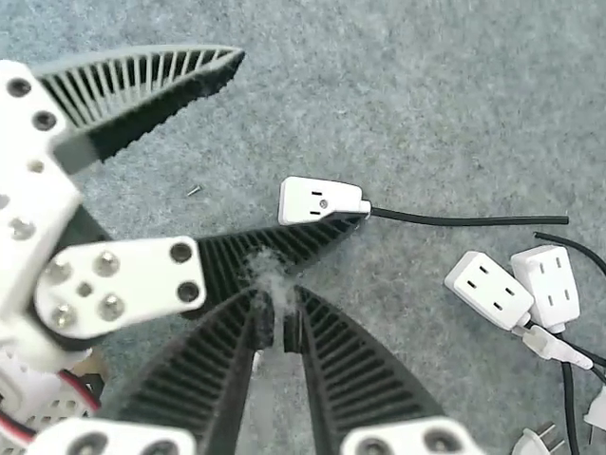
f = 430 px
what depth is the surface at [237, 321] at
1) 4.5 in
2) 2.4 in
1
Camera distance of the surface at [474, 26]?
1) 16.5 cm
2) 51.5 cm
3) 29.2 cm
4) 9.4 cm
3
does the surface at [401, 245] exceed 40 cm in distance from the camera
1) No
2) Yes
1
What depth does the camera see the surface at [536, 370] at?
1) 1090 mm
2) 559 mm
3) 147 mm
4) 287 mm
4
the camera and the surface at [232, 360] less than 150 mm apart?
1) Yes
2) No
1
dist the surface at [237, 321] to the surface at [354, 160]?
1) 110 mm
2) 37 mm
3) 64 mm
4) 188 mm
4
